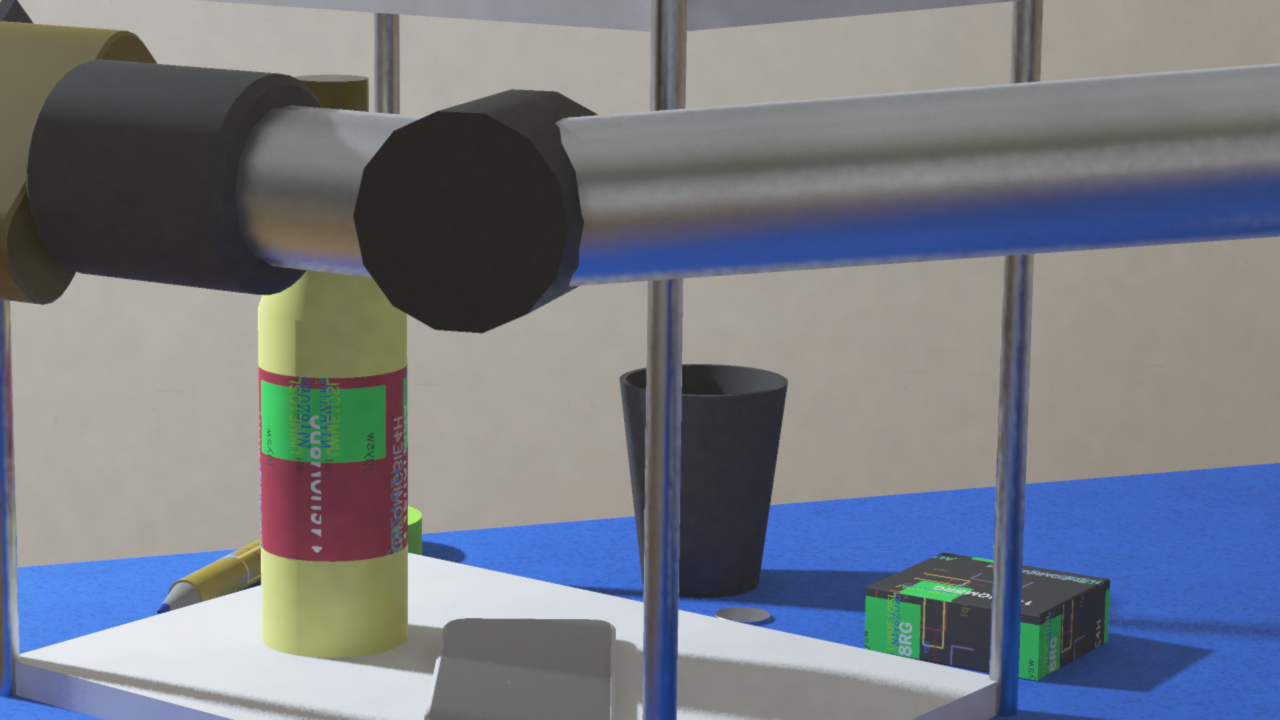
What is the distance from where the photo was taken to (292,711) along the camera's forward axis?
1.128 m

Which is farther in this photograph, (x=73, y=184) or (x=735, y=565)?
(x=735, y=565)

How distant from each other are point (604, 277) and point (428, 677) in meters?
0.418

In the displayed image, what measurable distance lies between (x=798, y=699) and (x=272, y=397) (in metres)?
0.242

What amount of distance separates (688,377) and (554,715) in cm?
32.2

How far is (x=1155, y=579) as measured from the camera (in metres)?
1.390

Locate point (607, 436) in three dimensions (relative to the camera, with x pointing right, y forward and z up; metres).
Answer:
(-0.042, 3.860, -0.099)

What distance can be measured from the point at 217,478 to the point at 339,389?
2632 millimetres

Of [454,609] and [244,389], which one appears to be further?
[244,389]

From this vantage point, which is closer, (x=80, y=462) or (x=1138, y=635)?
(x=1138, y=635)

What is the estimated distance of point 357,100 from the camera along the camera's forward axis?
1.177m

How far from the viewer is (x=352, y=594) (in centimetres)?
119.5

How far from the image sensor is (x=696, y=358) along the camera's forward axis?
3864 mm

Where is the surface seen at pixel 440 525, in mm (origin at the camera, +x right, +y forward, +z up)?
(-258, 3840, -214)

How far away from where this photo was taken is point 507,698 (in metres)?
1.120

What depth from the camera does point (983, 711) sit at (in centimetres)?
117.1

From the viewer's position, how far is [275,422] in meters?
1.189
